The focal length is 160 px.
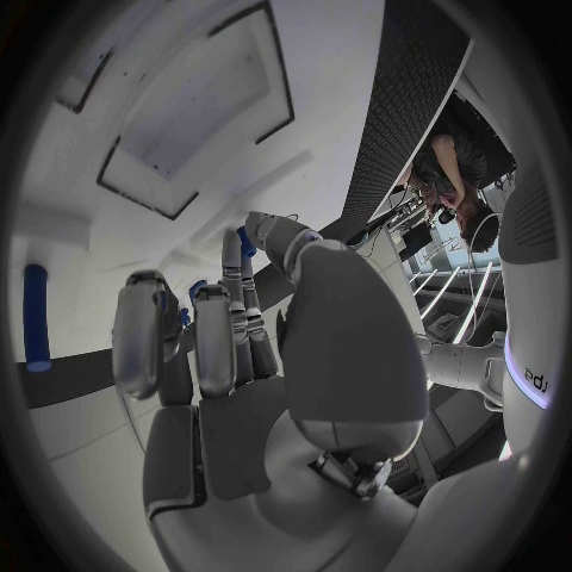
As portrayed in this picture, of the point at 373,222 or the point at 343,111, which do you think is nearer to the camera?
the point at 343,111

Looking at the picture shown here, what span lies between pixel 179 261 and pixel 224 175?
0.079m

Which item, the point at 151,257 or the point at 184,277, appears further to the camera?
the point at 184,277

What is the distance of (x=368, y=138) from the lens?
0.366 feet

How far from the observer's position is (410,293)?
4.269ft

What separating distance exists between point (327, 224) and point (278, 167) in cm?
17.7

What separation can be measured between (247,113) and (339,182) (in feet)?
0.432

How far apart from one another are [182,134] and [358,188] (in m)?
0.222

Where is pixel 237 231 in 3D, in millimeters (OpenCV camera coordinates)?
(-38, -37, 132)

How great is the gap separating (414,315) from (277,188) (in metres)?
1.791

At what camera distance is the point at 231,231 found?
0.126 meters

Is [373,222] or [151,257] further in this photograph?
[373,222]

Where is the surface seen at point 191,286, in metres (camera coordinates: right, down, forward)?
(-0.106, 0.001, 0.171)

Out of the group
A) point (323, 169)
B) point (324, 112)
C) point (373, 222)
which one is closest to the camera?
point (324, 112)

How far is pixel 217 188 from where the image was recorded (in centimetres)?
8.1

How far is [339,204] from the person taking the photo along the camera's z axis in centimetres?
20.5

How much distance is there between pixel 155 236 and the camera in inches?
3.19

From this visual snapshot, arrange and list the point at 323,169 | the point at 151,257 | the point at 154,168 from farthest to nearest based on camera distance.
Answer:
1. the point at 323,169
2. the point at 151,257
3. the point at 154,168

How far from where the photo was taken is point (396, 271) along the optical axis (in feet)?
4.474

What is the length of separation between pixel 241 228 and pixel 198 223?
0.131 feet

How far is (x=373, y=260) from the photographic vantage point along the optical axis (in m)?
1.405

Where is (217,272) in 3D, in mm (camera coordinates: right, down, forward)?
(-76, -12, 180)

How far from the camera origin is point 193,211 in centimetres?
8.6
